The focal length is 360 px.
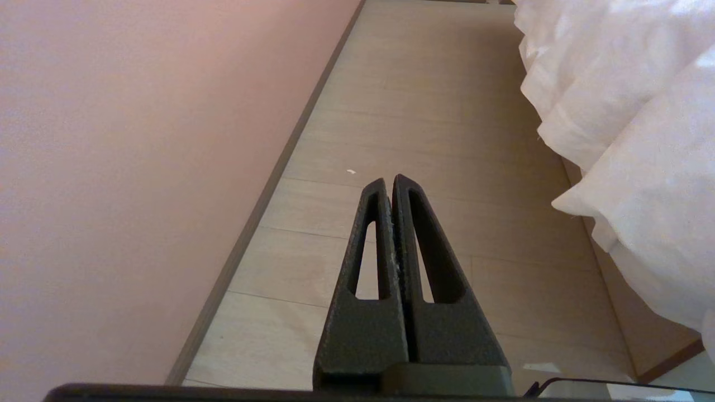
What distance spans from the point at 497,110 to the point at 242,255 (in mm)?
1050

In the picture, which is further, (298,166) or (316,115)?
(316,115)

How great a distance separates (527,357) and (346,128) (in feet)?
2.890

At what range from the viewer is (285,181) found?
1.100m

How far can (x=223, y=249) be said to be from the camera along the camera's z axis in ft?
2.696

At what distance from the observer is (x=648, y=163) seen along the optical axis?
46.1 centimetres

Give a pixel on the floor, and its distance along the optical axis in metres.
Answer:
[419,112], 1.353 metres

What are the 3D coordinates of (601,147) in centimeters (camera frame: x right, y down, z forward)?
(39.0, -9.7, 58.5)

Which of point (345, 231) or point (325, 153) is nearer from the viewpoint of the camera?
point (345, 231)

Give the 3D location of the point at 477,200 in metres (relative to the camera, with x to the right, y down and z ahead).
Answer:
(0.343, -0.020, 1.056)

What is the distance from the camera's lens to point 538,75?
2.348 ft

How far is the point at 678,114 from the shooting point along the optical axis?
0.430m

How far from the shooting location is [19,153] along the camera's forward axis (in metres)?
0.369

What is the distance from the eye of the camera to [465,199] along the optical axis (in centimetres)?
105.9

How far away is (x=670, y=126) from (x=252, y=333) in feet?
2.598

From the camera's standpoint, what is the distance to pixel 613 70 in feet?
1.899

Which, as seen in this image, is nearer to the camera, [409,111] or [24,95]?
[24,95]

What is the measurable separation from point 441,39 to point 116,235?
5.610ft
